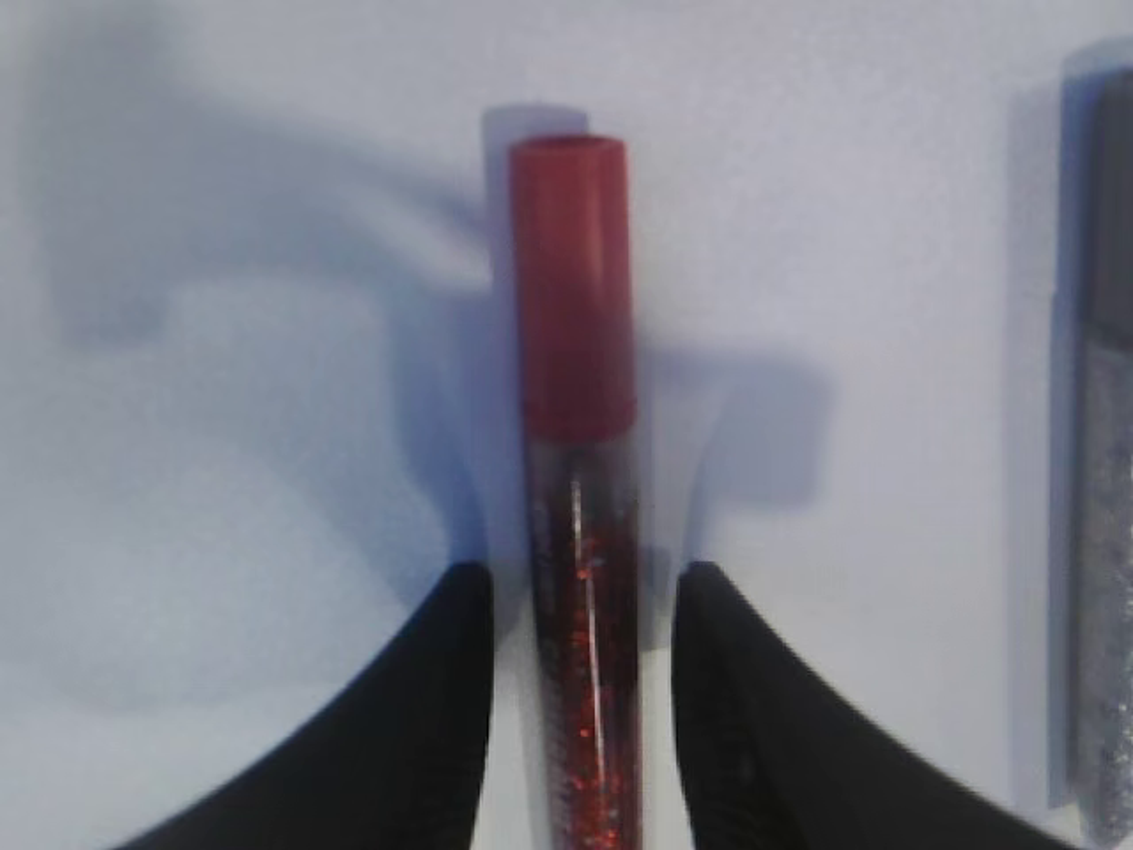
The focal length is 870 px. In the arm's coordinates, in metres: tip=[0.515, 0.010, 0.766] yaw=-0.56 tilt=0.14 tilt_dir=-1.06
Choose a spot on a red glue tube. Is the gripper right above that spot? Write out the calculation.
Red glue tube: pixel (579, 514)
Where the gripper would land: (583, 625)
Error right in the image ≈ -0.002 m
Error up in the image ≈ 0.024 m
Image right, in the arm's axes = (cos(yaw), sin(yaw)) = (cos(-0.56), sin(-0.56)) = (0.847, -0.531)
Image up, in the arm's axes = (-sin(yaw), cos(yaw)) = (0.531, 0.847)
Move = error right × image right + error up × image up = -0.002 × (0.847, -0.531) + 0.024 × (0.531, 0.847) = (0.011, 0.021) m
New position = tip + move = (0.515, 0.010) + (0.011, 0.021) = (0.526, 0.031) m
Distance to move = √(0.011² + 0.021²) = 0.024 m
Lined up (within 0.02 m)? 0.024 ≥ 0.02, so no
